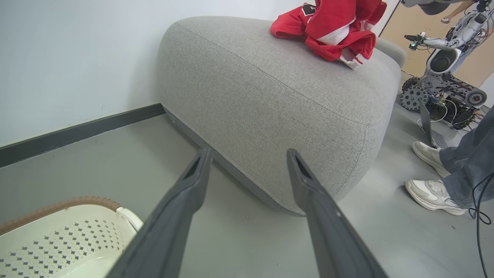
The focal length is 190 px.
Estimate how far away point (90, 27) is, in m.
0.38
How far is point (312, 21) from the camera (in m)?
0.37
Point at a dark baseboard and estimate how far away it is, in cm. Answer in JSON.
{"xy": [76, 133], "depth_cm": 48.1}
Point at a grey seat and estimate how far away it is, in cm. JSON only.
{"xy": [270, 93], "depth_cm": 33.3}
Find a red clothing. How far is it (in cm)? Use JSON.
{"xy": [328, 26], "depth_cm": 35.6}
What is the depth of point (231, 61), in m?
0.36
